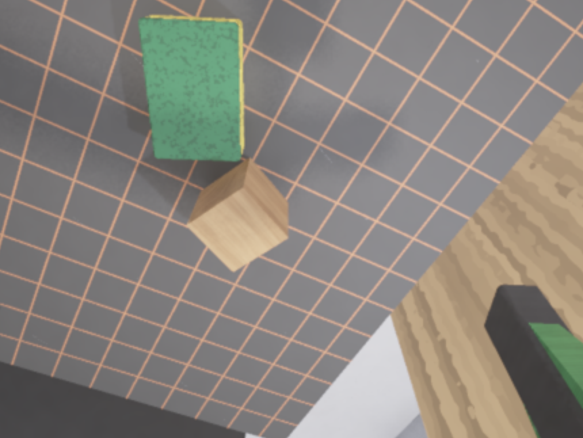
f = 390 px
Looking at this photo, is the sponge near column 194, row 86 farther from the camera than point column 204, row 204? Nope.
Looking at this photo, is point column 209, row 376 farther from the camera than the cube near column 240, row 216? Yep.
Looking at this photo, is point column 439, row 239 farther from the camera than point column 262, row 434? Nope.
Looking at this photo, is point column 202, row 72 farther from the camera than point column 519, row 414? Nope.
